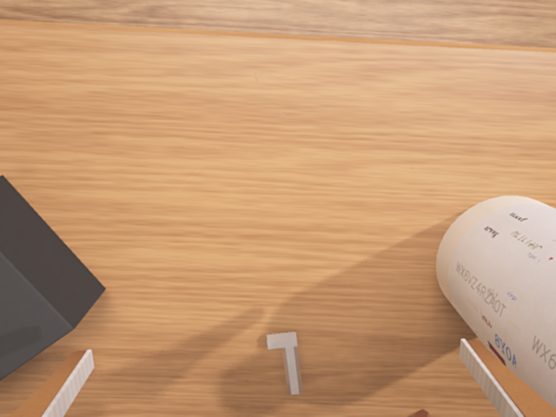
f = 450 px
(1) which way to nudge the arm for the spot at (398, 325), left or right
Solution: right
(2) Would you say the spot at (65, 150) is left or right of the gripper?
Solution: left
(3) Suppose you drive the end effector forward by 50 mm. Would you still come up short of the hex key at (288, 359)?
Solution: Yes
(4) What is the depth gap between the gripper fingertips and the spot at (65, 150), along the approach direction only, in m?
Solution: 0.084
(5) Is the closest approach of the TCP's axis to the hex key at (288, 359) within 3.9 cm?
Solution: No
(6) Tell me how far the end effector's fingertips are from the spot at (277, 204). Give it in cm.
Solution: 8.7
